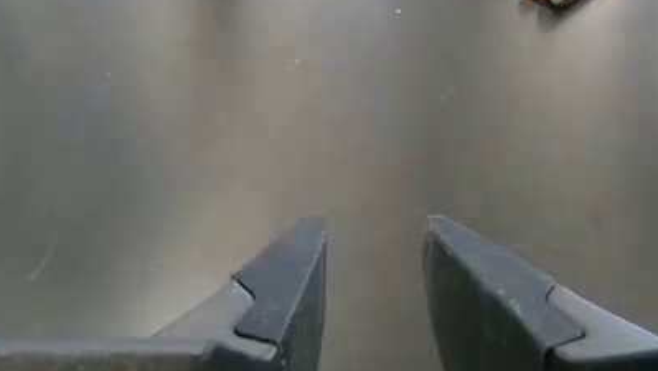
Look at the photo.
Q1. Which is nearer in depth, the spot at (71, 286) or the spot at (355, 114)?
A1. The spot at (71, 286).

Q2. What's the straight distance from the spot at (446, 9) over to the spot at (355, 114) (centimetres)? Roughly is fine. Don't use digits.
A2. Nine centimetres.

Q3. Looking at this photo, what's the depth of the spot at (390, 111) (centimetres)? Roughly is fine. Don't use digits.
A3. Twenty-six centimetres.

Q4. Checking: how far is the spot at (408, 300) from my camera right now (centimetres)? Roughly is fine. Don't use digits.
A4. Twenty-two centimetres.

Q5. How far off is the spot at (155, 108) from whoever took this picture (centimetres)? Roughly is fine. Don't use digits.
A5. Twenty-six centimetres.

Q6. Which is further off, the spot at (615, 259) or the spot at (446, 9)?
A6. The spot at (446, 9).

